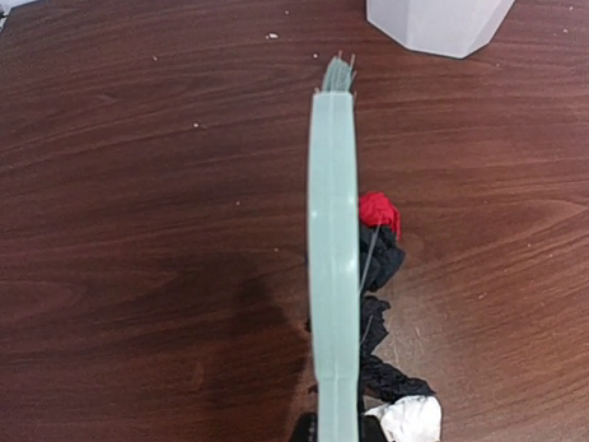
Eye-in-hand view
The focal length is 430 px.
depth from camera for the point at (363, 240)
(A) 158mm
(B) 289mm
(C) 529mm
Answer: (B) 289mm
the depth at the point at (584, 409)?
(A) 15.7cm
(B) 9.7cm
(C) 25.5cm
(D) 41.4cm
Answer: (C) 25.5cm
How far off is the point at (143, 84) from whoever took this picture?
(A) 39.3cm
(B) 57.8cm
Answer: (A) 39.3cm
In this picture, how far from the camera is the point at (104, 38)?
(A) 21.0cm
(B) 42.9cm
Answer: (B) 42.9cm
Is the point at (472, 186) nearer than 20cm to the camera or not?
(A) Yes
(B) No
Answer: (B) No
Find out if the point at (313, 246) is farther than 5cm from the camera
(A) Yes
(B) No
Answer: (A) Yes
